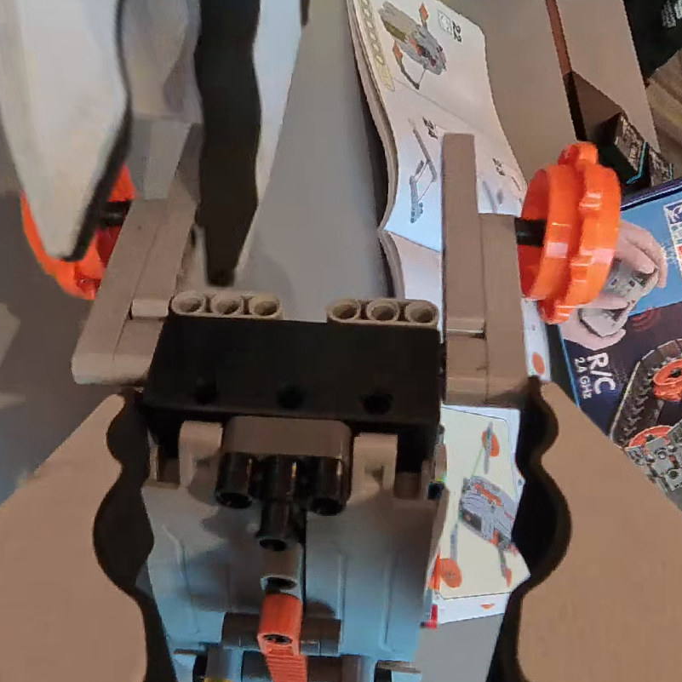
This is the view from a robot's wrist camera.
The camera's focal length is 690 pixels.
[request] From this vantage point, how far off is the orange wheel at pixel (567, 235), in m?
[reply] 0.159 metres.
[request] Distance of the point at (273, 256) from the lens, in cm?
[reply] 29.2 centimetres.
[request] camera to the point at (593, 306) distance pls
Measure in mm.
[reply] 387 millimetres.
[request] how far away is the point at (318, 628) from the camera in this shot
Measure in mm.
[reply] 138 millimetres.
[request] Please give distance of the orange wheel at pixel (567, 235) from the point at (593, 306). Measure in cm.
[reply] 24.6 centimetres.
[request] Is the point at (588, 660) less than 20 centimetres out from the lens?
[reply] Yes.
